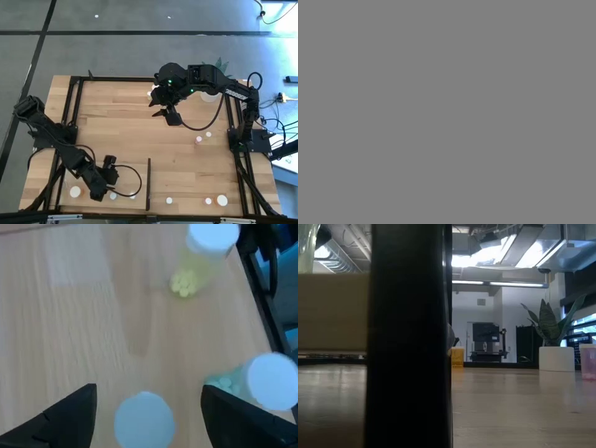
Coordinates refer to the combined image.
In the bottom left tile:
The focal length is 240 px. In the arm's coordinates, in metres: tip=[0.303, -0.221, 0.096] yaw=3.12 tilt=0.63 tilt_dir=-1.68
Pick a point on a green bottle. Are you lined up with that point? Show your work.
Green bottle: at (267, 382)
Spot straight below the gripper: (150, 397)
Gap right in the image ≈ 0.053 m
Gap up in the image ≈ 0.007 m
Image right, in the arm's axes = (cos(yaw), sin(yaw)) = (cos(3.12), sin(3.12)) = (-1.000, 0.022)
Image up, in the arm's axes = (-sin(yaw), cos(yaw)) = (-0.022, -1.000)
Move = gap right × image right + gap up × image up = 0.053 × (-1.000, 0.022) + 0.007 × (-0.022, -1.000) = (-0.053, -0.006) m
New position = tip + move = (0.303, -0.221) + (-0.053, -0.006) = (0.250, -0.227) m
Length of the move = √((-0.053)² + (-0.006)²) = 0.053 m
Lined up (within 0.02 m)? 0.053 ≥ 0.02, so no
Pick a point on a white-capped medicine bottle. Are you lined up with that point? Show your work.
White-capped medicine bottle: at (144, 426)
Spot straight below the gripper: (150, 397)
Gap right in the image ≈ -0.003 m
Gap up in the image ≈ -0.012 m
Image right, in the arm's axes = (cos(yaw), sin(yaw)) = (cos(3.12), sin(3.12)) = (-1.000, 0.022)
Image up, in the arm's axes = (-sin(yaw), cos(yaw)) = (-0.022, -1.000)
Move = gap right × image right + gap up × image up = -0.003 × (-1.000, 0.022) + (-0.012) × (-0.022, -1.000) = (0.003, 0.012) m
New position = tip + move = (0.303, -0.221) + (0.003, 0.012) = (0.306, -0.209) m
Length of the move = √(0.003² + 0.012²) = 0.012 m
Lined up (within 0.02 m)? 0.012 < 0.02, so yes
